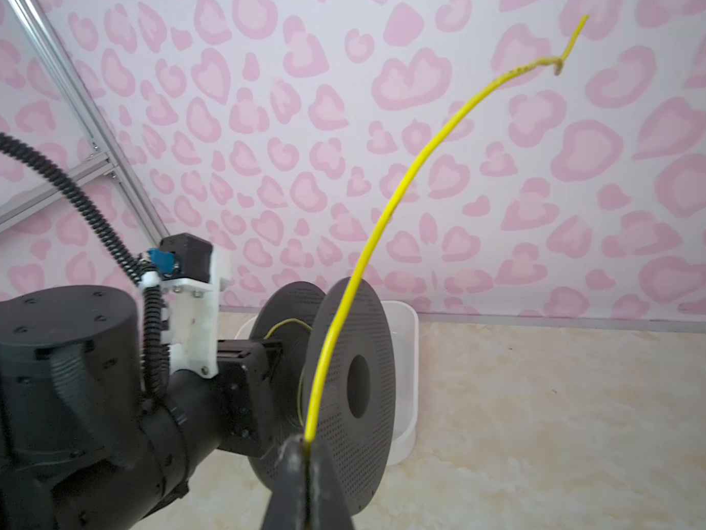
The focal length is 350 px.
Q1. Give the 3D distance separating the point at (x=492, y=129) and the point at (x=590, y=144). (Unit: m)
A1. 0.112

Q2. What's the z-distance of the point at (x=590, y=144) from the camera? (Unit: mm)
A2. 468

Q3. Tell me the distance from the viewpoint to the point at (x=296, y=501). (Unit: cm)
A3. 7.0

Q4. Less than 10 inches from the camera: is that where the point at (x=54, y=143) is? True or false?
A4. false

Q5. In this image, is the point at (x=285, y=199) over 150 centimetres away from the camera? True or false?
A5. false

